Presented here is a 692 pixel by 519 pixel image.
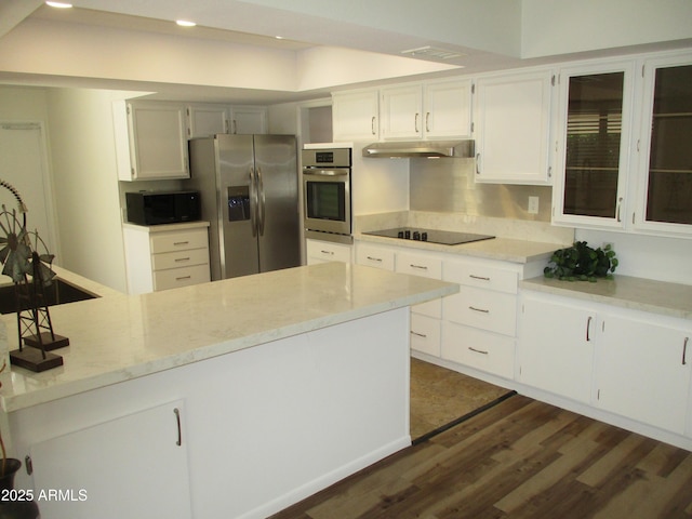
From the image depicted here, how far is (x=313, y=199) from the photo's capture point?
4945mm

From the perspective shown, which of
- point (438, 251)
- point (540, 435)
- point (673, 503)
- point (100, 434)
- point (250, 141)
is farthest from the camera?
point (250, 141)

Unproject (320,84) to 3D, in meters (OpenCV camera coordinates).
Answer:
(-0.20, -1.39, 4.49)

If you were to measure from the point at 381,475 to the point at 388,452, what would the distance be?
18cm

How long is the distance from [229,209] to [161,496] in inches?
138

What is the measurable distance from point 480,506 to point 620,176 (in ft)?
6.57

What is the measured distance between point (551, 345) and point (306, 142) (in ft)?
10.8

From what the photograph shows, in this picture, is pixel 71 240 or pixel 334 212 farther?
pixel 71 240

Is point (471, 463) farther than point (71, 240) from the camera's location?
No

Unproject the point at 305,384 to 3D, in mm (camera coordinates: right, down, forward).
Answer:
(-184, 568, 2555)

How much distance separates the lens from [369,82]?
4.25 m

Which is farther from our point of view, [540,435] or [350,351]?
[540,435]

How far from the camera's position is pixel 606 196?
11.0 ft

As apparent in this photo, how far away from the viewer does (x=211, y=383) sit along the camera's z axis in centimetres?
223

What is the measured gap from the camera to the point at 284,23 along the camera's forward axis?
2354 mm

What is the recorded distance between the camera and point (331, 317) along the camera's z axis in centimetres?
232

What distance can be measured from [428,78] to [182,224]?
8.90 feet

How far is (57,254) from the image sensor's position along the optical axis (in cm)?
730

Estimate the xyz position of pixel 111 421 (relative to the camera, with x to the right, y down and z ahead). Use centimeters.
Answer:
(-82, 57, 197)

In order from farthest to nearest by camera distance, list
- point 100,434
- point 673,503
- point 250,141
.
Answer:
point 250,141 > point 673,503 > point 100,434

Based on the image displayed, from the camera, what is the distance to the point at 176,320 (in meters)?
2.29

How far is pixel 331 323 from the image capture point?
7.63 ft

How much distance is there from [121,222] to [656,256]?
476 cm
